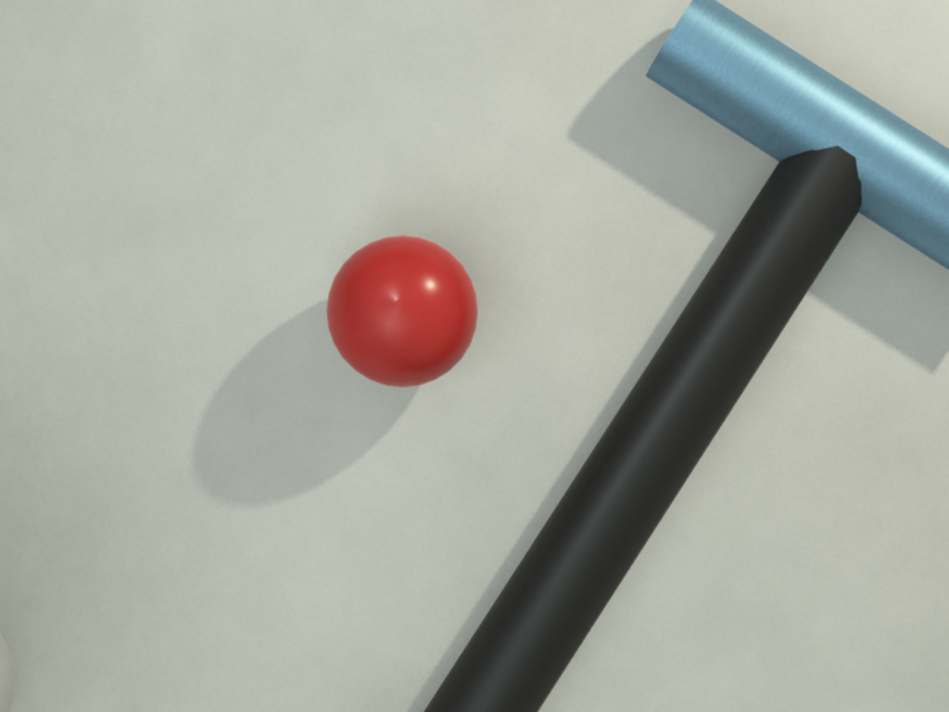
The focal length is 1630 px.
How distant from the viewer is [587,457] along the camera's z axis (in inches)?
17.41

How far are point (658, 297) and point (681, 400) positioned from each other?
3.9 centimetres

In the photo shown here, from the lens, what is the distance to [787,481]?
1.449 feet

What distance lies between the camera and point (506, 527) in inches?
17.36

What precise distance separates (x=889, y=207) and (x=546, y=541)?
12.5cm

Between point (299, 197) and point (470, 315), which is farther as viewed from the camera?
point (299, 197)

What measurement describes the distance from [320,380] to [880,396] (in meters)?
0.15

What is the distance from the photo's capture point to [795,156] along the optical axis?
42.8 centimetres

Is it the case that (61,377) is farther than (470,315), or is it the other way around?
(61,377)

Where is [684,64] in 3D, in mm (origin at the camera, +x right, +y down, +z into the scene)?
(55, -76, 426)

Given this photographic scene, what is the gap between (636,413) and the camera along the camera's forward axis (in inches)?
16.58

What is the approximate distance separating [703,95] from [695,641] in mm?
146

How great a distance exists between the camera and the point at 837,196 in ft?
1.39

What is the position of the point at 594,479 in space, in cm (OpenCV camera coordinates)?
(3.1, 3.2, 42.0)

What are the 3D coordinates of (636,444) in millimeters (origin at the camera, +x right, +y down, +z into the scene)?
(42, 23, 418)

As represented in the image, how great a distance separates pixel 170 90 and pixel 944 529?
24.4 cm

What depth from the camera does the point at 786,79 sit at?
1.388 ft

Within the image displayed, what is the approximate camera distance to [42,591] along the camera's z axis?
440mm

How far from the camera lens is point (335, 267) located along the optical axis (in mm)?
446

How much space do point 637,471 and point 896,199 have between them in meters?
0.10
